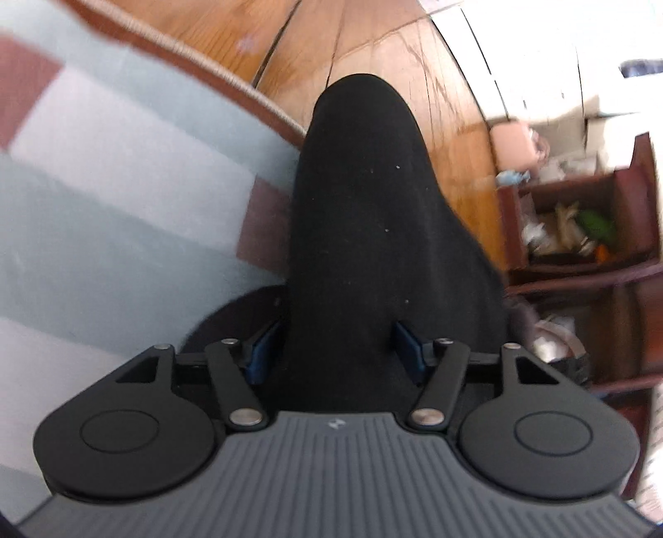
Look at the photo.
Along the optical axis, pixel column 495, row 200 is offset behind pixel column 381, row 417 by 114 cm.
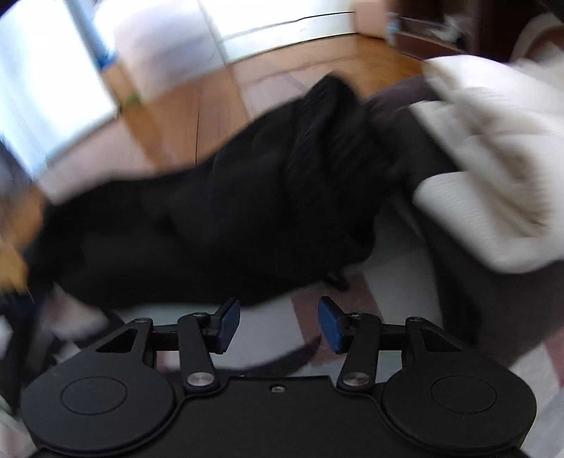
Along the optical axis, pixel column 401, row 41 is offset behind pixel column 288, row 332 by 40 cm.
